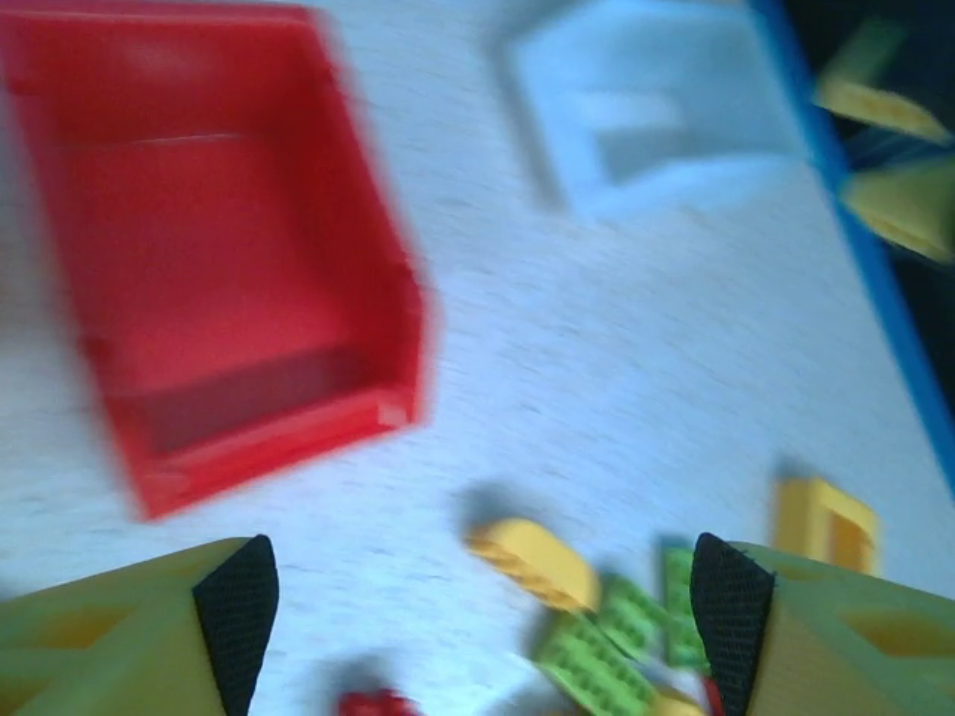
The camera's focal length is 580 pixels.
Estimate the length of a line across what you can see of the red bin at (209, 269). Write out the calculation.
True size ≈ 11.6 cm
Opposite edges: (59, 267), (369, 155)
Apparent size = sqrt((369 - 59)^2 + (267 - 155)^2) = 330 px
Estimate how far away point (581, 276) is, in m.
0.374
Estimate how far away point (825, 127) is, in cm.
57.8
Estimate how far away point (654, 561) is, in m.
0.344
